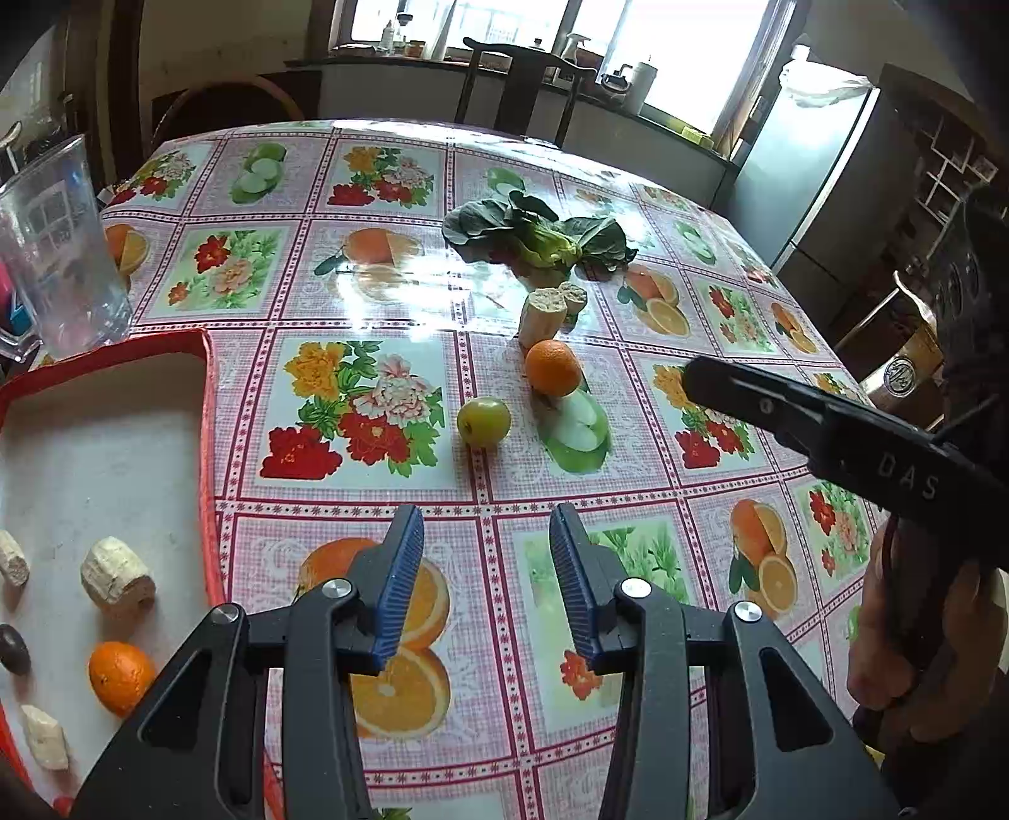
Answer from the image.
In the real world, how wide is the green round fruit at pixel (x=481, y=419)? Approx. 2.7 cm
